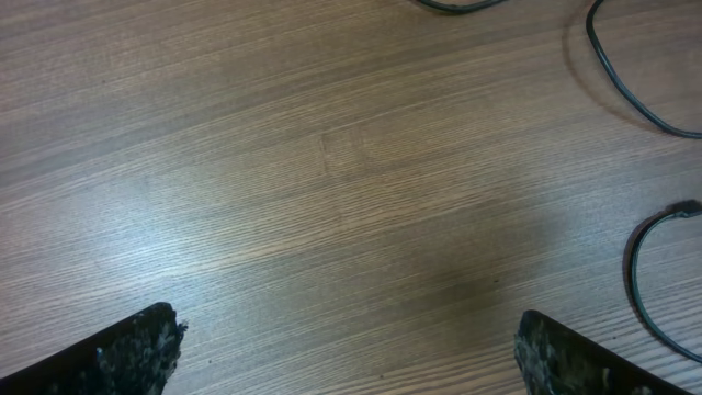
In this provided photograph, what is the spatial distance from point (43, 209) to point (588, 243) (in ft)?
1.651

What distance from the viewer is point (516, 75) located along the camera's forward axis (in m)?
0.355

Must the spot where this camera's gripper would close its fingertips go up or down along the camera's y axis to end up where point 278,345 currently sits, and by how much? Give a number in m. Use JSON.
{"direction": "down", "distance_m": 0.094}

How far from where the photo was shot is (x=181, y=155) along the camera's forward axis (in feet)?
1.086

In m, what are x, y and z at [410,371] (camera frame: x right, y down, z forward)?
(0.052, 0.151, 0.309)

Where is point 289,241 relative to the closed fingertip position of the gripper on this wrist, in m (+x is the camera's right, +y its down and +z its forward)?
(-0.056, 0.006, 0.227)

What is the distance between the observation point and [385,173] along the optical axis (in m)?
0.335

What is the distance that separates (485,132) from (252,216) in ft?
0.771

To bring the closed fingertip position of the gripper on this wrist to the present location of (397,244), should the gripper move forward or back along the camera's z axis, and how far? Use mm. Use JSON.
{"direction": "forward", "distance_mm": 230}

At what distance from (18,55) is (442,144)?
0.418 m

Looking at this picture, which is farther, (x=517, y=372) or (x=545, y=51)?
(x=545, y=51)

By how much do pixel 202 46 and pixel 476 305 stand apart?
359mm

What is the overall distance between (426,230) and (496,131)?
0.397 ft

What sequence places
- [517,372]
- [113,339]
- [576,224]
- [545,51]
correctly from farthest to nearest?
1. [545,51]
2. [576,224]
3. [517,372]
4. [113,339]

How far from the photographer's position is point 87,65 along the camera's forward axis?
0.341 m

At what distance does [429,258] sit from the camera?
324mm

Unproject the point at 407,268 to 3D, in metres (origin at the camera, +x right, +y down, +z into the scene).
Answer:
(0.051, 0.063, 0.322)

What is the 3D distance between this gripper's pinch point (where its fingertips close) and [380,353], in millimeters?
239

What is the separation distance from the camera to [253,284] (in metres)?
0.315

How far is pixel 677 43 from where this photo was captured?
367 millimetres

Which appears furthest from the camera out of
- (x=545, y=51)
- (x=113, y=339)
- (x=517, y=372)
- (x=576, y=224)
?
(x=545, y=51)

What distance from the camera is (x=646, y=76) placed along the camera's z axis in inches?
14.17

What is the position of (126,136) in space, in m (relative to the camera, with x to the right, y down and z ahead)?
(-0.212, -0.058, 0.332)

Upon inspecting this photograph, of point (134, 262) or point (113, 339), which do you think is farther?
point (134, 262)

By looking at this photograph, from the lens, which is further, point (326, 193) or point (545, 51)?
point (545, 51)

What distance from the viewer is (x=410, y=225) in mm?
328

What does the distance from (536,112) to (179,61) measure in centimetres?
35.5
